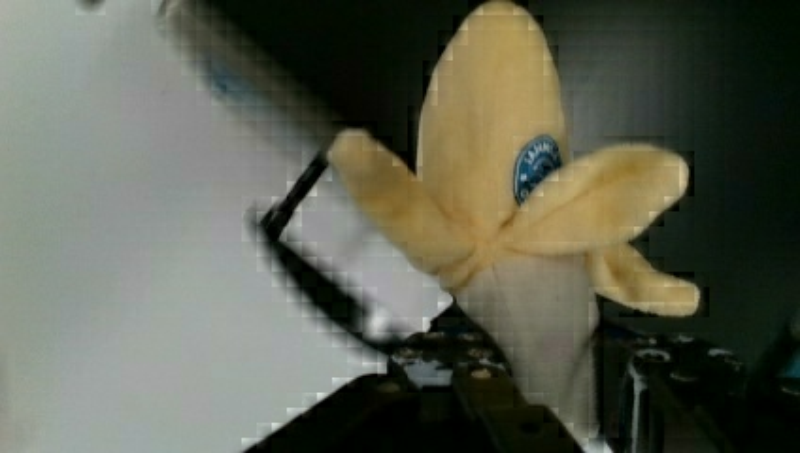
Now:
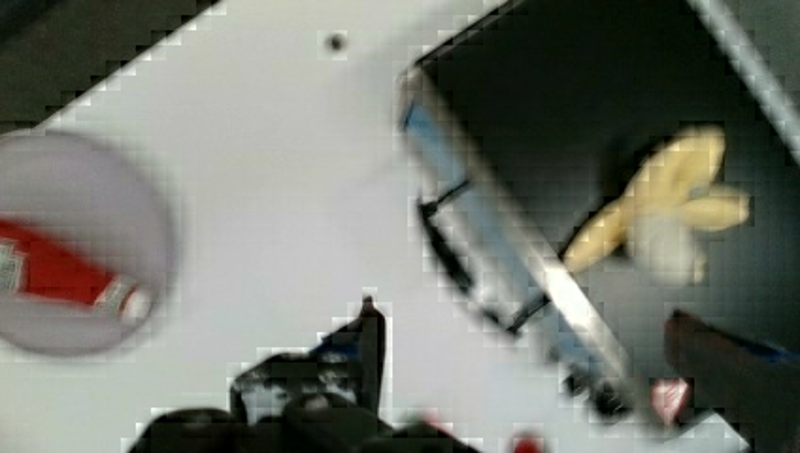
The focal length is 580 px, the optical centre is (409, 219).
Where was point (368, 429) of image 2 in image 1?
on the gripper
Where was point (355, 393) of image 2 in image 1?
on the gripper
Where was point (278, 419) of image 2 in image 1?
on the gripper
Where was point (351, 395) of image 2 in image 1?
on the gripper
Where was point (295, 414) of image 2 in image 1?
on the gripper
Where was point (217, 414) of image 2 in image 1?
on the gripper
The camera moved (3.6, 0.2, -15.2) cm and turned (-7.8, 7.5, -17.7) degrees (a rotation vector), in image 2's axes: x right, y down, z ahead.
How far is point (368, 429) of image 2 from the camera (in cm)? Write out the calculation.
In image 1: it moves with the camera, so can't triangulate
Depth: about 9.4 cm
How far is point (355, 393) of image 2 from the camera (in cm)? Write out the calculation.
In image 1: it moves with the camera, so can't triangulate
Depth: about 11.2 cm
